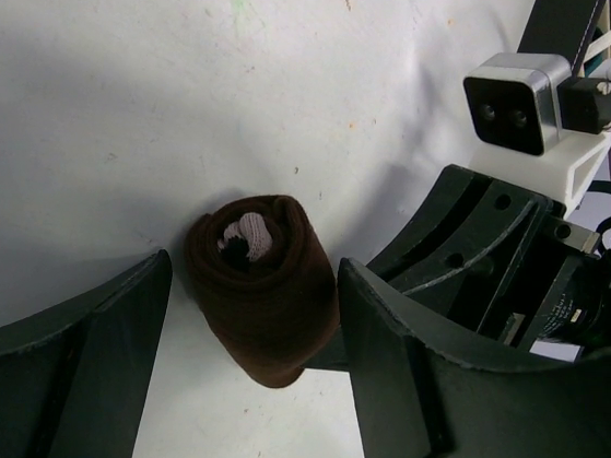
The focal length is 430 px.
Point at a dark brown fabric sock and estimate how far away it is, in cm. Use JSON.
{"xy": [271, 312], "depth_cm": 14.7}
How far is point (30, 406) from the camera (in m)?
0.066
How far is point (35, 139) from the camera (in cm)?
11.1
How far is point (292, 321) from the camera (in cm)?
15.1
